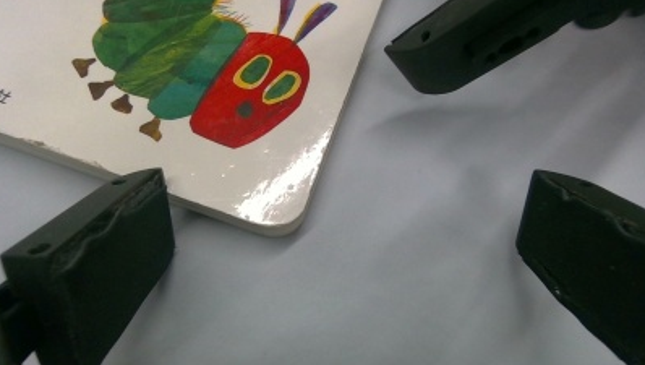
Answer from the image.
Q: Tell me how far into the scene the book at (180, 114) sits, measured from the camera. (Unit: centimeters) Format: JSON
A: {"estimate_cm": 9.7}
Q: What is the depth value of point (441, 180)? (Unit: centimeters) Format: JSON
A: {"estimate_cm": 11.0}
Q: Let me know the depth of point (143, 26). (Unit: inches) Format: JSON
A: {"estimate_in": 4.5}
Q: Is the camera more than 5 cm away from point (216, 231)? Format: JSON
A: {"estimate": true}
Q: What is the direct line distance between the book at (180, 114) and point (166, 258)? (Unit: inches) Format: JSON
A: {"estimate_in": 1.5}
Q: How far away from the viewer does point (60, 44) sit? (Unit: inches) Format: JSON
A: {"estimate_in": 4.3}
